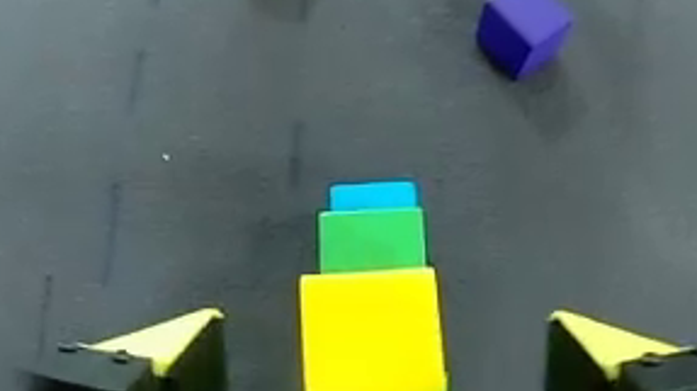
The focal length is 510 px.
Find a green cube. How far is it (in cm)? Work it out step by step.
Pixel: (384, 239)
Edge pixels: (318, 243), (422, 237)
Apparent size = √((422 - 318)² + (243 - 237)²) = 104 px
True size ≈ 3.0 cm
Distance from the camera = focal length × true size / apparent size = 510 × 3.0 / 104 = 14.7 cm
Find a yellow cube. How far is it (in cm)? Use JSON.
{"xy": [372, 348], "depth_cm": 11.8}
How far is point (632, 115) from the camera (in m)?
0.232
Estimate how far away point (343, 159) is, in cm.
22.0
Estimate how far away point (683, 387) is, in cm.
6.7
